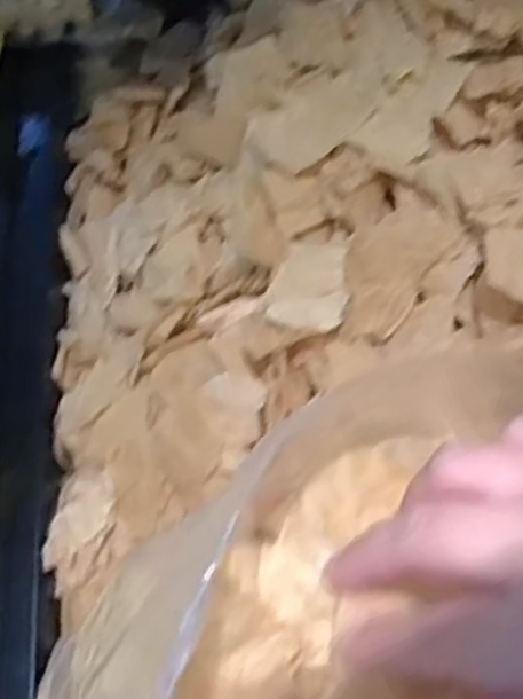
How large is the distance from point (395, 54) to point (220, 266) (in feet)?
0.635

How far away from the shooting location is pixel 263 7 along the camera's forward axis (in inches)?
24.86

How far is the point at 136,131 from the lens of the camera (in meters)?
0.657

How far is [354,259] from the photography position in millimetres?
468

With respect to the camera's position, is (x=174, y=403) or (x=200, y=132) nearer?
(x=174, y=403)

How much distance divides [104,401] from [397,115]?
0.275 m

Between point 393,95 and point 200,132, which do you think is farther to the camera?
point 200,132

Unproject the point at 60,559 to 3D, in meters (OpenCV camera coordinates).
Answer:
(-0.129, 0.134, 0.494)

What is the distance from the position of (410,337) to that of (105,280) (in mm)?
249

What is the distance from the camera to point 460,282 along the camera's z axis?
46.6 cm

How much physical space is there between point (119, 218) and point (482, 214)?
11.28 inches

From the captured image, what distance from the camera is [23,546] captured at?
0.495 meters

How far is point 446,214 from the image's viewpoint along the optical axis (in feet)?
1.508

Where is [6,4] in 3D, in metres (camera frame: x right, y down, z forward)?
(-0.216, -0.292, 0.664)

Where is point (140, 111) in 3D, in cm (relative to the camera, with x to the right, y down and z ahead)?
(-10.3, -20.2, 66.0)

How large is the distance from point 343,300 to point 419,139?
12.0 cm

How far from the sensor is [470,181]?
454mm

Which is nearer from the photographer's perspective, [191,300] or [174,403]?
[174,403]

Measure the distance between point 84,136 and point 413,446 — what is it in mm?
503

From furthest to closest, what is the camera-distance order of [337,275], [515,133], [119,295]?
[119,295], [515,133], [337,275]

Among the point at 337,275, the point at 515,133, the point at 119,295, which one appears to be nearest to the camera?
the point at 337,275

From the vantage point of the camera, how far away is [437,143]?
1.678ft

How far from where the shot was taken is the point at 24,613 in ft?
1.567
